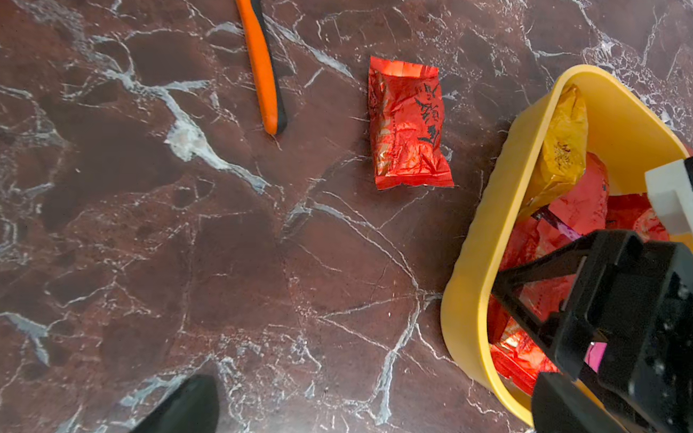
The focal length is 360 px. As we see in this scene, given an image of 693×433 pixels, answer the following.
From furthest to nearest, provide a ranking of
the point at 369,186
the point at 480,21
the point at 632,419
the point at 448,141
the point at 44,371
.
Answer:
the point at 480,21
the point at 448,141
the point at 369,186
the point at 44,371
the point at 632,419

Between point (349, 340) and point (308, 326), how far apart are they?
29mm

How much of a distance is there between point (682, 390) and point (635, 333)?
29 millimetres

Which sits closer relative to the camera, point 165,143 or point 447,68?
point 165,143

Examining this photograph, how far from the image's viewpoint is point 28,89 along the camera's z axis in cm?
21.0

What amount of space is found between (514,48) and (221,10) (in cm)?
26.0

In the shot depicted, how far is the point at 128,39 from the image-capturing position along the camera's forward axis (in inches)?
8.93

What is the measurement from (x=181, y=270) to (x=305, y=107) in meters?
0.126

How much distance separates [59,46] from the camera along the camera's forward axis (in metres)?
0.216

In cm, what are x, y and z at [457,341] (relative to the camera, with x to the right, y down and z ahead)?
(7.0, 7.3, 22.7)

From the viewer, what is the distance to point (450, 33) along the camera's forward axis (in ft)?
0.992

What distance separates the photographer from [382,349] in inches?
9.69

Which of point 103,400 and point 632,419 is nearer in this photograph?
point 632,419

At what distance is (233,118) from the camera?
0.784ft

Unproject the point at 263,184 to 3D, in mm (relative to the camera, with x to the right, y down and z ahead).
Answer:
(-53, -21, 239)

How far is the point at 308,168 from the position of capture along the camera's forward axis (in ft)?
0.815

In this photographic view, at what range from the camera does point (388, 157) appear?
23.6cm

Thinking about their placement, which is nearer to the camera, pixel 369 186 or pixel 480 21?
pixel 369 186

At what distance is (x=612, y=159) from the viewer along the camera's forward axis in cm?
31.4

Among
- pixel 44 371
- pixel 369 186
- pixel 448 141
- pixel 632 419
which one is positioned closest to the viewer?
pixel 632 419

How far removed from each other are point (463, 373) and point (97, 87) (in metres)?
0.294

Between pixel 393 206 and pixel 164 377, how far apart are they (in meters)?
0.168

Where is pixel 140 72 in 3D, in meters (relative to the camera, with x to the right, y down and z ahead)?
(-0.127, -0.084, 0.226)
